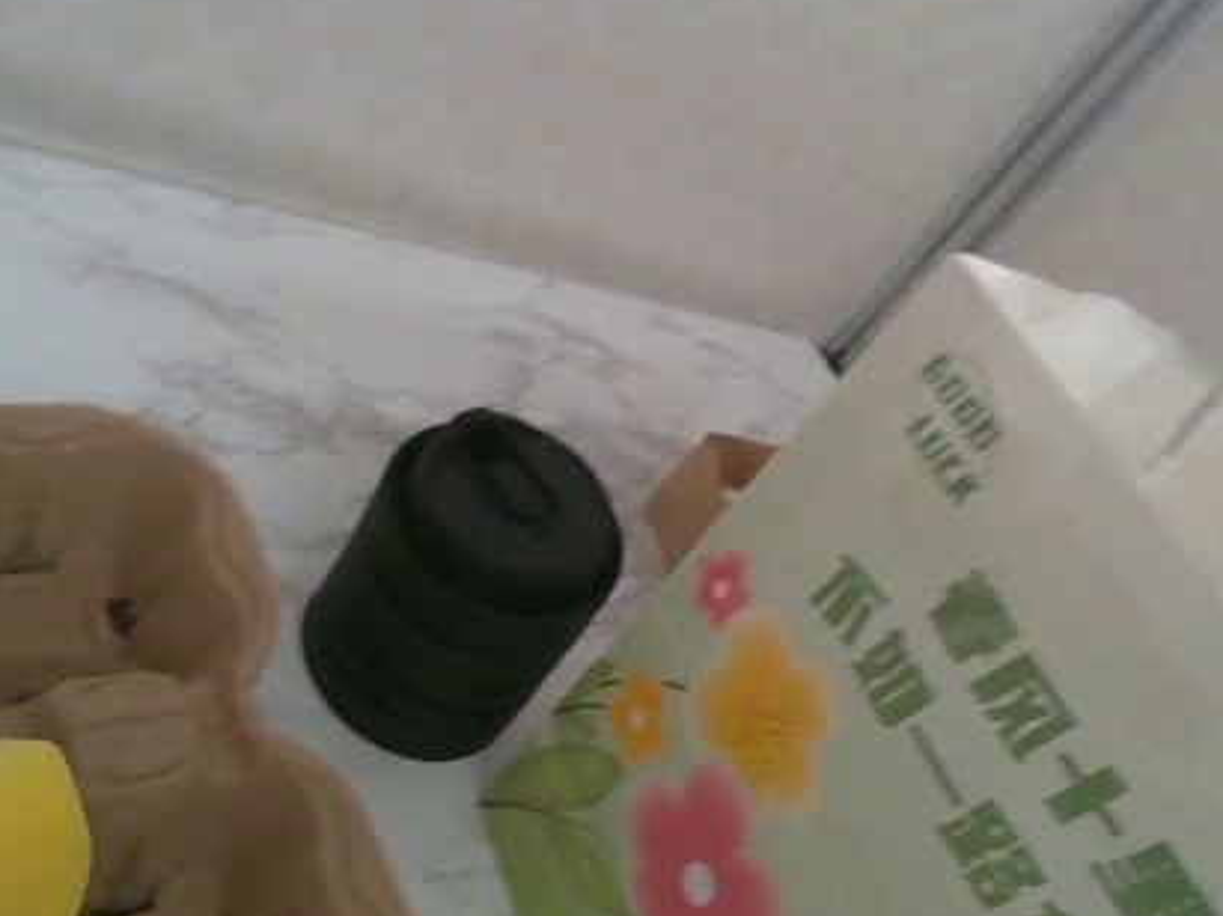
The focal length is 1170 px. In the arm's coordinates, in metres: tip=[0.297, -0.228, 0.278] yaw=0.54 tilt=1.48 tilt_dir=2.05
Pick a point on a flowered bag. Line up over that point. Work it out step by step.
Flowered bag: at (876, 843)
Going straight down, the gripper lands: below the picture
Offset right in the picture ≈ 0.131 m
Offset up in the picture ≈ 0.114 m
Picture right, in the arm's axes = (cos(yaw), sin(yaw)) = (cos(0.54), sin(0.54)) = (0.858, 0.514)
Picture up, in the arm's axes = (-sin(yaw), cos(yaw)) = (-0.514, 0.858)
Move = offset right × picture right + offset up × picture up = 0.131 × (0.858, 0.514) + 0.114 × (-0.514, 0.858) = (0.054, 0.165) m
New position = tip + move = (0.297, -0.228) + (0.054, 0.165) = (0.351, -0.063) m
Length of the move = √(0.054² + 0.165²) = 0.174 m
Lined up to begin with (within 0.02 m)? 0.174 ≥ 0.02, so no
